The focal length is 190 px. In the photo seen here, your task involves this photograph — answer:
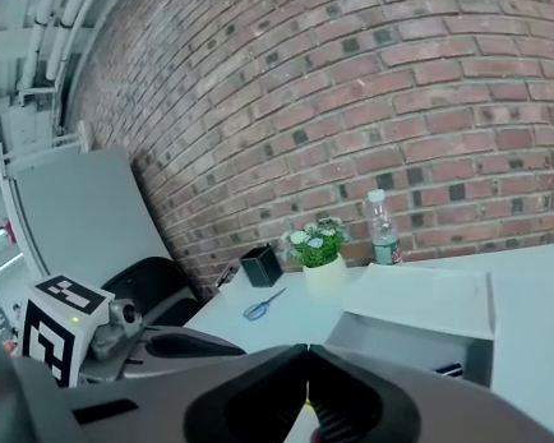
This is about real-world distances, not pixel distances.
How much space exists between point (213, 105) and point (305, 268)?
594mm

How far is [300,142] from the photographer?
1.692 ft

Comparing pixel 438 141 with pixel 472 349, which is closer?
pixel 472 349

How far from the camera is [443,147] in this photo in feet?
1.134

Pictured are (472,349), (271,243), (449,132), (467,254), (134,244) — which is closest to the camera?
(472,349)

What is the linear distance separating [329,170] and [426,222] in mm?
296

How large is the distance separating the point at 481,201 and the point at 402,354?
43.1cm

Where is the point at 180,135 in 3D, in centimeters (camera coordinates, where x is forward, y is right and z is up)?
(71.3, -37.4, 33.3)

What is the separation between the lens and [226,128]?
23.96 inches

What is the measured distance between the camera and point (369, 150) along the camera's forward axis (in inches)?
17.25

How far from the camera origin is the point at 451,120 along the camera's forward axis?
1.043ft

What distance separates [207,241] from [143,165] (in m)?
0.518

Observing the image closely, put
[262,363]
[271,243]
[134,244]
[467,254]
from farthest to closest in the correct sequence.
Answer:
[134,244]
[271,243]
[467,254]
[262,363]

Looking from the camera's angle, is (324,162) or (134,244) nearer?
(324,162)

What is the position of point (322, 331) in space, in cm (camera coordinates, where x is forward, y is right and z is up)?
(35.2, 9.0, -22.8)

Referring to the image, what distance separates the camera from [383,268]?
34.7 centimetres

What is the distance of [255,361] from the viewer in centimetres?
7.5

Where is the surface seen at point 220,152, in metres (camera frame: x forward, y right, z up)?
(0.652, -0.194, 0.234)

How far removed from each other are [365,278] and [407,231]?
226 millimetres

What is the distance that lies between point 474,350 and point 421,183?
38.5 centimetres

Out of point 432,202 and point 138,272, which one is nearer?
point 432,202

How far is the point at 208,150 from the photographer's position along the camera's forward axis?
671 mm

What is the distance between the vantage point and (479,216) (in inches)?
13.18
